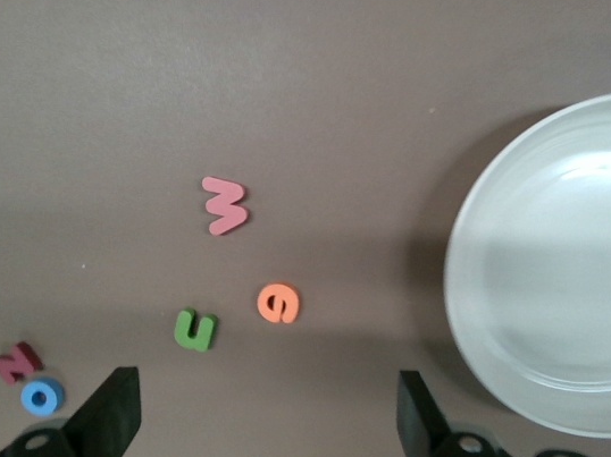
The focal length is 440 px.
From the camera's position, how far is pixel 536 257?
0.26m

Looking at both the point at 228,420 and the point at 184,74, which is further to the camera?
the point at 228,420

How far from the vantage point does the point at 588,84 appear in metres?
0.25

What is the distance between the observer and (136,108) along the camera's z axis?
0.27m

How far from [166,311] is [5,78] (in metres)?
0.18

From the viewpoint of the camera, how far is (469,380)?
0.935 feet

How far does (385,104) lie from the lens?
260mm

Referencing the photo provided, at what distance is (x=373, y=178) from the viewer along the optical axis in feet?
0.88

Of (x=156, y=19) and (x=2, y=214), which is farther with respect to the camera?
(x=2, y=214)

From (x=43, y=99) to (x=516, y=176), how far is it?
0.29 meters

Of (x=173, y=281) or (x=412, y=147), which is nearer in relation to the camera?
(x=412, y=147)

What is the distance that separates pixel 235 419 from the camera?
0.978 feet

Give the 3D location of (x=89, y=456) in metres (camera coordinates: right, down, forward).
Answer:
(-0.057, 0.060, 0.115)

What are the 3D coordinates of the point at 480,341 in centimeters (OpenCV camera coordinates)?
(10.6, 6.9, 26.7)

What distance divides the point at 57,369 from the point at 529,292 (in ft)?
1.03

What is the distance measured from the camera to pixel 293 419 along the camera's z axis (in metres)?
0.30

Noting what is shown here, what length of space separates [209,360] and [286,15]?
0.729ft

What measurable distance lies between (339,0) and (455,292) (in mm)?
182

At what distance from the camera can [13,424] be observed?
0.31m

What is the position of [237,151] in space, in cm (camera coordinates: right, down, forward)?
(-4.1, -4.7, 26.9)

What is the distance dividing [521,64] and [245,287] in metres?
0.21
